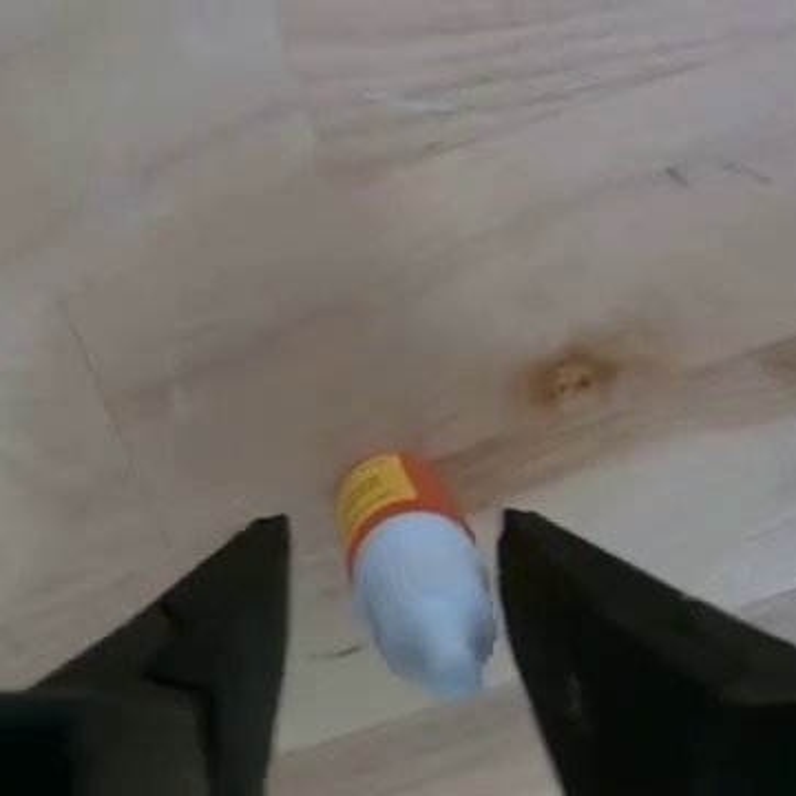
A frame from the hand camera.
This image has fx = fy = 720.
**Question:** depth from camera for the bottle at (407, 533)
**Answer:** 0.098 m

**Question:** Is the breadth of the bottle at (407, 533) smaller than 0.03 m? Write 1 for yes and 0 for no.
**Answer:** 1

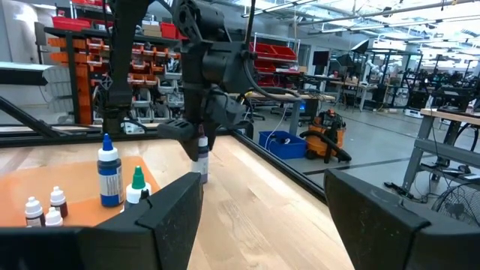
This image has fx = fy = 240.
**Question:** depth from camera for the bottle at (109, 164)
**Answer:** 0.368 m

